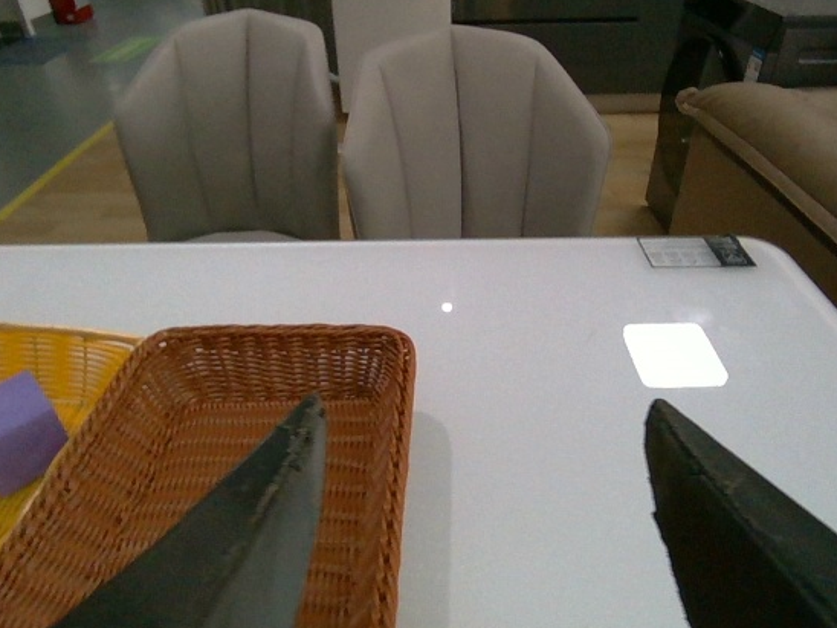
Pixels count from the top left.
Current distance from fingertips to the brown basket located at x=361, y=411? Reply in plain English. The straight-line distance between the gripper tips and the brown basket located at x=361, y=411 is 431 mm.
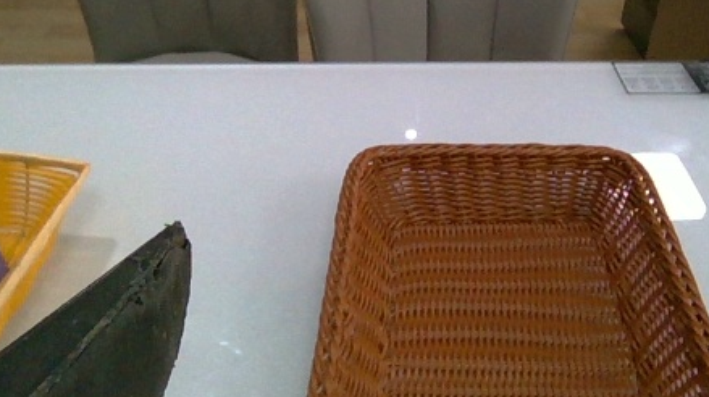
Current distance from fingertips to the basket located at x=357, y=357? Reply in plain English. The straight-line distance between the gripper tips and the basket located at x=357, y=357 is 343 mm.
